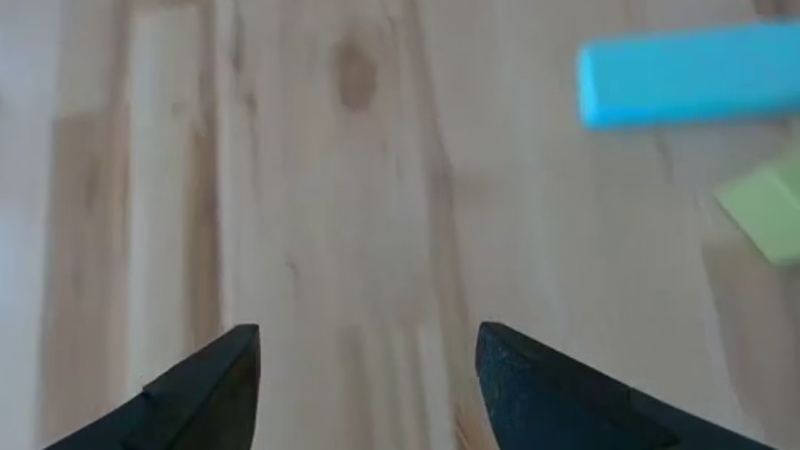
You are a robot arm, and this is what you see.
Estimate the camera's range to the light green block. (Unit: mm)
=> 164
Which way must you shift to be aligned with the light green block: left or right?
=> right
What's the end-effector-frame vertical offset between the gripper's line and the light green block, in mm? Positive means up.
=> +16
